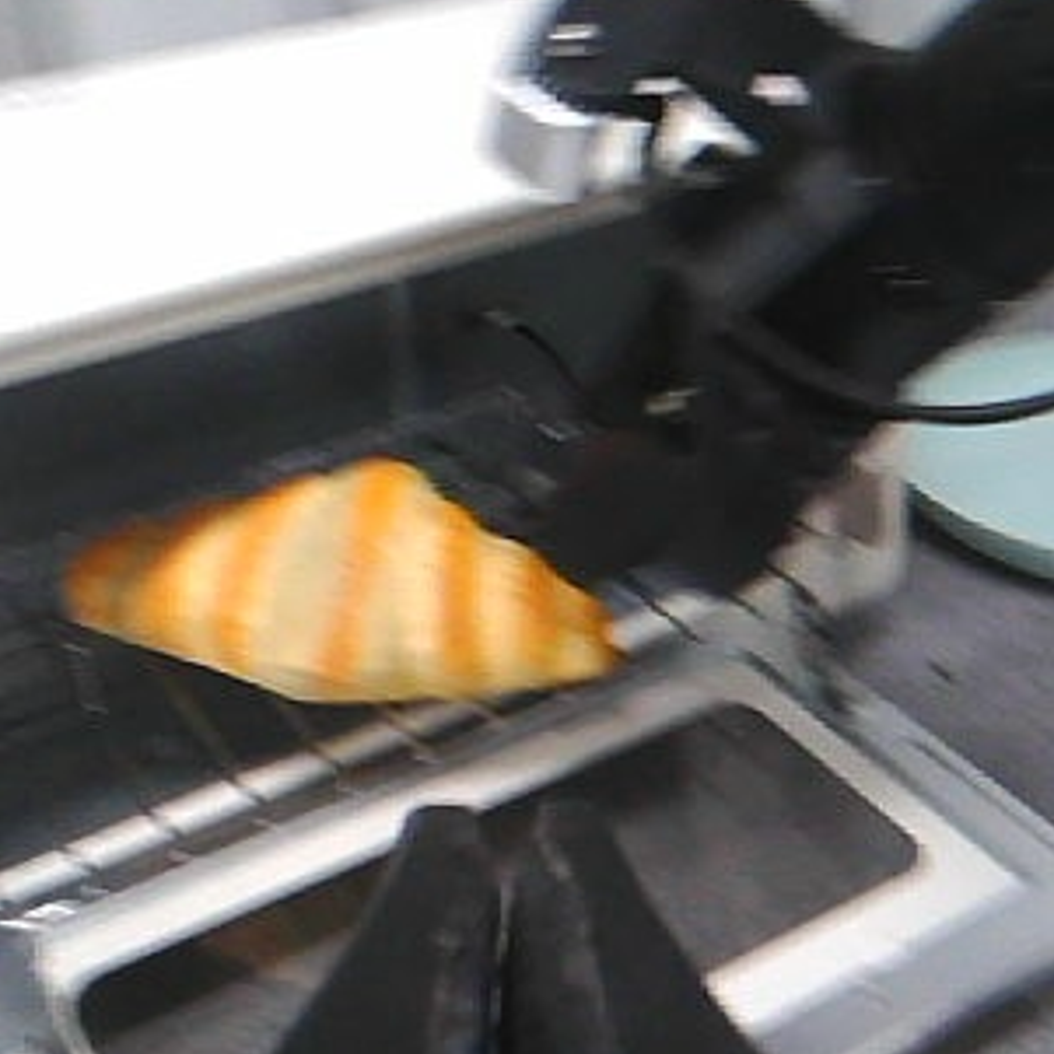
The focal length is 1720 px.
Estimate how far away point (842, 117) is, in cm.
35.8
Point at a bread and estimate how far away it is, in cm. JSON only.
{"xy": [334, 586], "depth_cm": 45.2}
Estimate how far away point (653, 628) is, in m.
0.552
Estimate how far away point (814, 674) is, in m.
0.537
